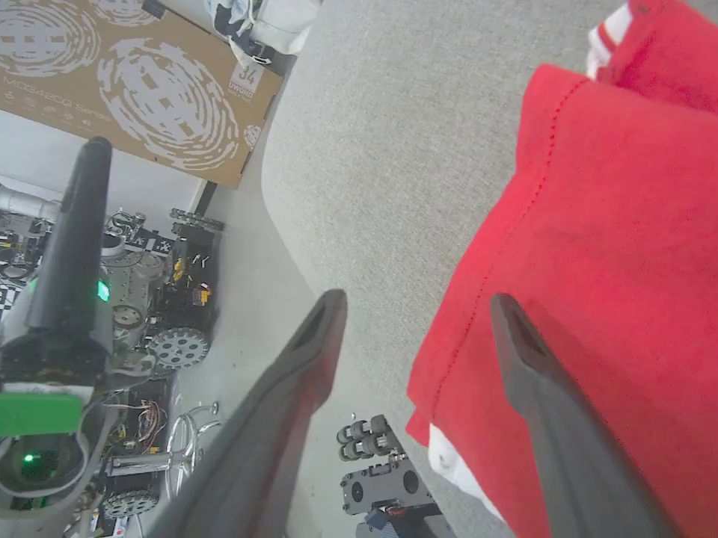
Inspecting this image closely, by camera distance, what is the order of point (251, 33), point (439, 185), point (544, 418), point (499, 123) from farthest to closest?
1. point (251, 33)
2. point (439, 185)
3. point (499, 123)
4. point (544, 418)

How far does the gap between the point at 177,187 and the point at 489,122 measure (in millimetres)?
1788

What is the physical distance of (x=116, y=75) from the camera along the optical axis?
144.7cm

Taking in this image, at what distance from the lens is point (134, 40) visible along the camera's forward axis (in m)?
1.42

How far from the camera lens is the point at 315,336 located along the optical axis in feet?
0.29

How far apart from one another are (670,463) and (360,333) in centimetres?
18.7

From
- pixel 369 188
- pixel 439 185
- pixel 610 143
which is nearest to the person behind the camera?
pixel 610 143

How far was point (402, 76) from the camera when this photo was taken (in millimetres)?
251

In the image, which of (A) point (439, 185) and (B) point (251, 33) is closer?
(A) point (439, 185)

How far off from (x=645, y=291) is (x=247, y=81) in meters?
1.78

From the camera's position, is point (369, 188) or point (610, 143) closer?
point (610, 143)

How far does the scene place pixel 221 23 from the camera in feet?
4.42

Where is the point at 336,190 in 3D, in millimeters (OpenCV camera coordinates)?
(-16, -63, 300)

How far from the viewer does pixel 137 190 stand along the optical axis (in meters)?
1.71

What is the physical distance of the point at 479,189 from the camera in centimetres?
17.7

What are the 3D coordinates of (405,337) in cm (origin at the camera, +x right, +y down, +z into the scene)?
(2.8, 3.9, 21.1)

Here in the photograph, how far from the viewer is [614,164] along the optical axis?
91 mm

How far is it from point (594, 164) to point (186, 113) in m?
1.76

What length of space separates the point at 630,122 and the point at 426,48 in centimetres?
18.3

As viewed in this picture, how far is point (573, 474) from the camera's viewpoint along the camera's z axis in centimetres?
5.8

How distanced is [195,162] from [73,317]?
5.339ft

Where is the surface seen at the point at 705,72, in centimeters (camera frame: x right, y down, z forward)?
(8.8, -5.1, 8.2)

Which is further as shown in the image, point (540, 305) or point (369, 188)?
point (369, 188)
